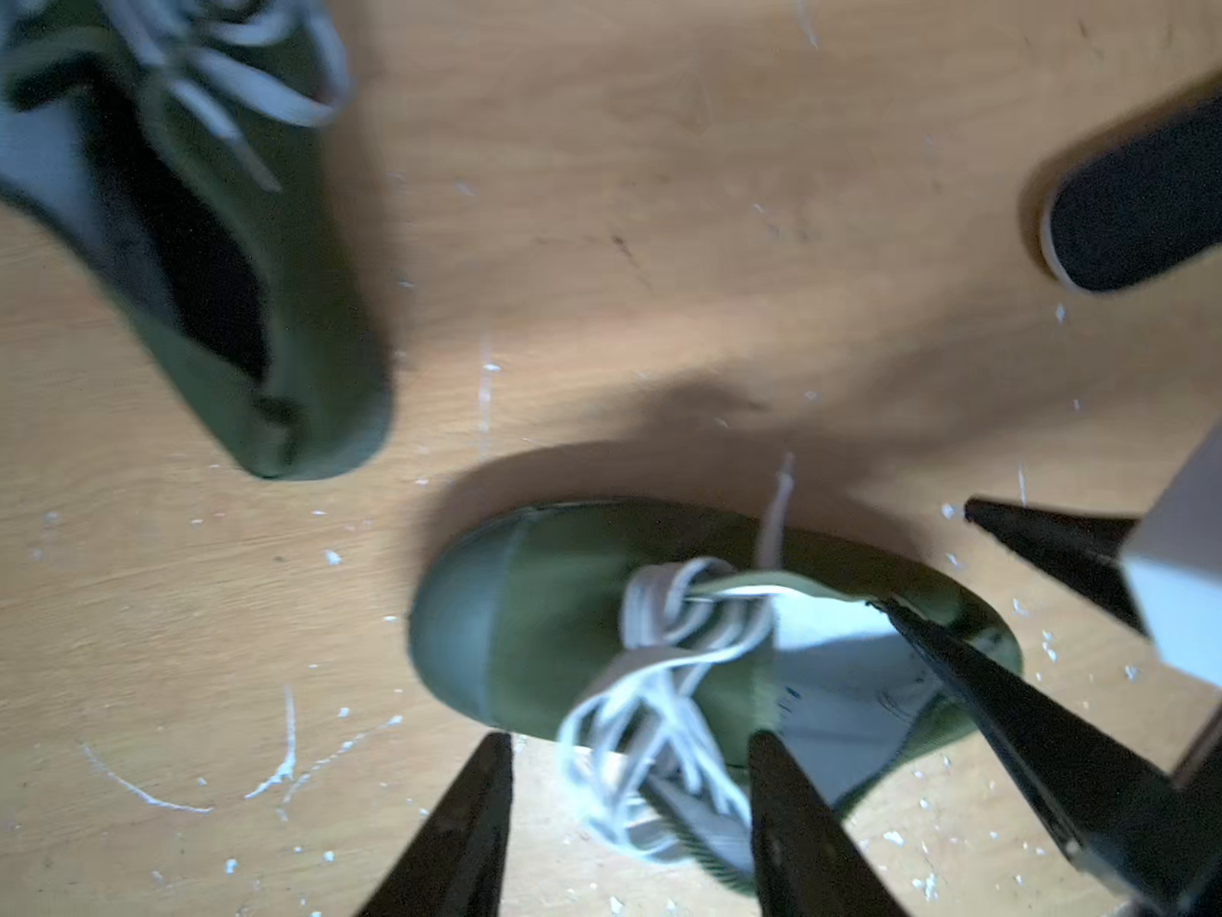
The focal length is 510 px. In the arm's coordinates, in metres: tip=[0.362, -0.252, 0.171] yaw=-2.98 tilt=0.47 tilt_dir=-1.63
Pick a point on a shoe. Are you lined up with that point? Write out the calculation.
Shoe: pixel (207, 166)
Where the gripper would land: (585, 591)
Offset right in the image ≈ -0.122 m
Offset up in the image ≈ 0.139 m
Image right, in the arm's axes = (cos(yaw), sin(yaw)) = (cos(-2.98), sin(-2.98)) = (-0.987, -0.161)
Image up, in the arm's axes = (-sin(yaw), cos(yaw)) = (0.161, -0.987)
Move = offset right * image right + offset up * image up = -0.122 * (-0.987, -0.161) + 0.139 * (0.161, -0.987) = (0.143, -0.118) m
Target = tip + move = (0.362, -0.252) + (0.143, -0.118) = (0.505, -0.370) m
Distance to move = sqrt(0.143^2 + (-0.118)^2) = 0.185 m
Lined up (within 0.02 m)? 0.185 >= 0.02, so no
